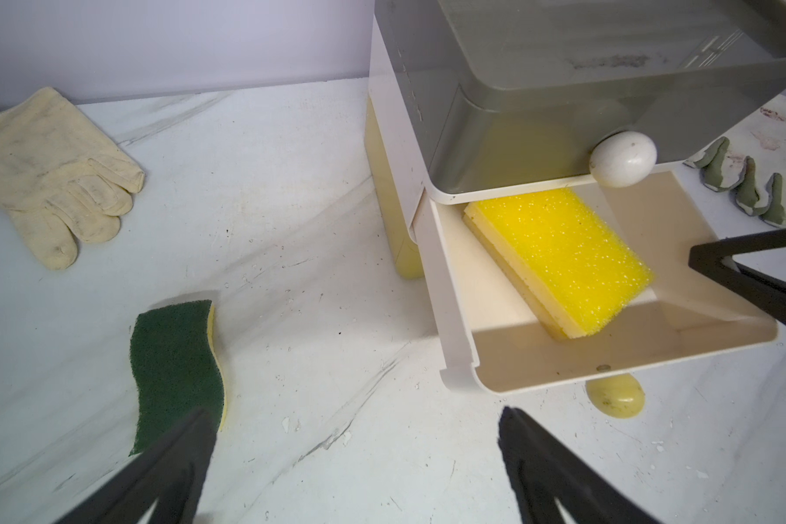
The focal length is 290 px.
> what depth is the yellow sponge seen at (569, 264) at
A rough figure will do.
203 millimetres
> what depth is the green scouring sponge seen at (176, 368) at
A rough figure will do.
257 millimetres
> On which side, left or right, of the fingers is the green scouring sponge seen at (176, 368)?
left
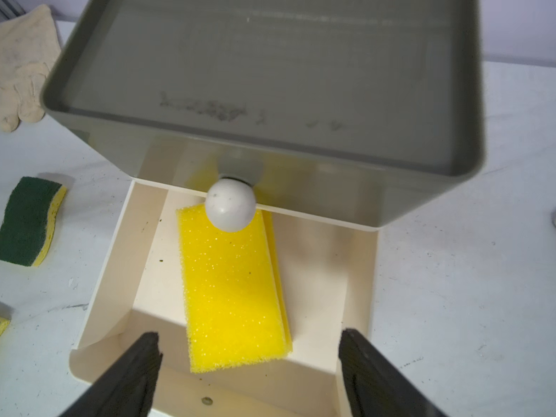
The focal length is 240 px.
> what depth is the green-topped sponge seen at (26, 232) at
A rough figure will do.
320 millimetres
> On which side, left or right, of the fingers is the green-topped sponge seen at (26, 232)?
left
